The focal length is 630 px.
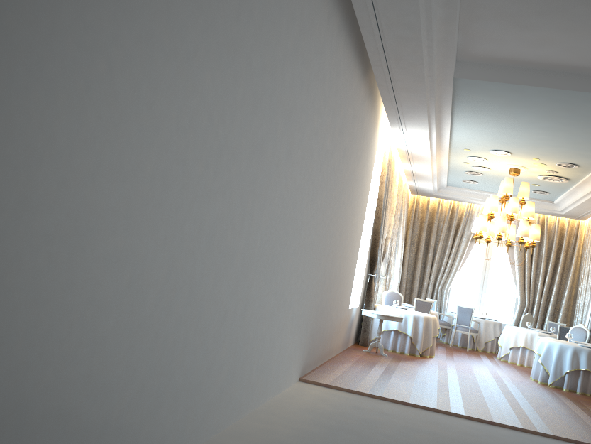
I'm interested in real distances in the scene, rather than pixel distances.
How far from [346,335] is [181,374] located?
7.71 meters

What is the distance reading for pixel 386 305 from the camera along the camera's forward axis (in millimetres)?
14437

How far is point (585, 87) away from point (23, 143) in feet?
25.7

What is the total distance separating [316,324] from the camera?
840 centimetres

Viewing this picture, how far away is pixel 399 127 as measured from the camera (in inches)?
432

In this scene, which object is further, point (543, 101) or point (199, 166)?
point (543, 101)

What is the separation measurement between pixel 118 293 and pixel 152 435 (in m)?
1.15

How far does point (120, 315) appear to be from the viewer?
318 cm

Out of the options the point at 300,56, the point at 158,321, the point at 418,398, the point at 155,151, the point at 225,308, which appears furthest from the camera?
the point at 418,398

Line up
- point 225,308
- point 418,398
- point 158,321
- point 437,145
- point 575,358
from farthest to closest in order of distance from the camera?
point 437,145 > point 575,358 > point 418,398 > point 225,308 > point 158,321

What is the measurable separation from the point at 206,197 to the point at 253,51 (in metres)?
1.14

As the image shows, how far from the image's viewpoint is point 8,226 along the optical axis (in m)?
2.28

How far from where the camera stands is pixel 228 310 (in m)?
4.81

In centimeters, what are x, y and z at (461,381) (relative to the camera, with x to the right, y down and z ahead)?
(271, 259, 1025)

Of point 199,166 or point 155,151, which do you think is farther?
point 199,166

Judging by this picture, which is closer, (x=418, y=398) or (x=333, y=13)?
(x=333, y=13)

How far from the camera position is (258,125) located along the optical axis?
476 cm

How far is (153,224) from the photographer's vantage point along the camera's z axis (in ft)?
11.0

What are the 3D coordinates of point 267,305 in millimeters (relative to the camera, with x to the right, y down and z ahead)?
(-256, 777, 5877)

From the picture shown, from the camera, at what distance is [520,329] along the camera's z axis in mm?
14786

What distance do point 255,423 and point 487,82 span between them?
5659mm

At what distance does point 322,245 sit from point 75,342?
5.29m

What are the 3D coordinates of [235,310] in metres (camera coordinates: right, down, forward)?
(-0.47, 0.69, 4.95)
